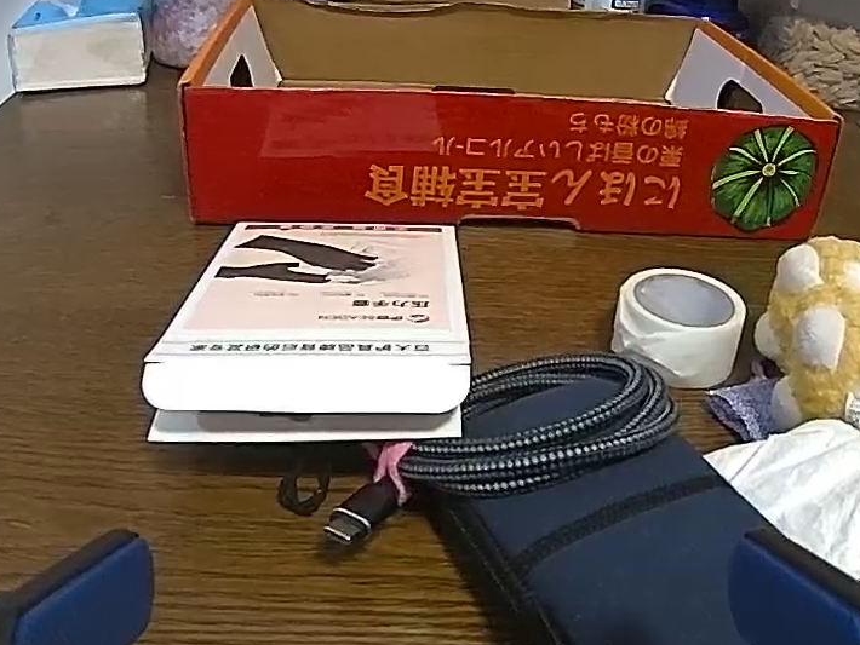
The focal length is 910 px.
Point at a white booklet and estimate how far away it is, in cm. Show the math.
Pixel: (311, 329)
Endpoints: (166, 332), (466, 332)
Size in pixels = 466 - 166 = 300 px
Real size ≈ 9.4 cm
Distance = focal length × real size / size in pixels = 910 × 9.4 / 300 = 28.5 cm
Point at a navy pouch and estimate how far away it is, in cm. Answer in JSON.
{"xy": [614, 564], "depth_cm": 21.0}
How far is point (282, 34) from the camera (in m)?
0.60
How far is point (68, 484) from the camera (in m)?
0.27
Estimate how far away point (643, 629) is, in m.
0.19
